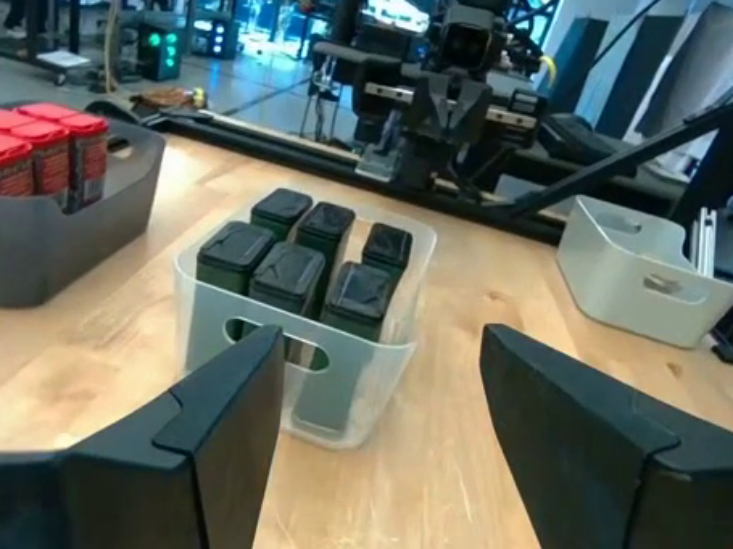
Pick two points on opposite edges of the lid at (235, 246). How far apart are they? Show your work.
Real span ≈ 3.1 cm
Endpoints: (210, 239), (263, 254)
Apparent span = sqrt((263 - 210)^2 + (254 - 239)^2) = 55 px
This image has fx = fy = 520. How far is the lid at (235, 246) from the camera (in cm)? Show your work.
Depth = focal length * real span / apparent span = 520 * 3.1 / 55 = 29.3 cm
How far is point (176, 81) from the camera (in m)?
4.192
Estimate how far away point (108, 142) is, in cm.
48.0
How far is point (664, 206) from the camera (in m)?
0.946
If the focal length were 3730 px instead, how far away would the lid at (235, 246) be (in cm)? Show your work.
Depth = focal length * real span / apparent span = 3730 * 3.1 / 55 = 210.2 cm
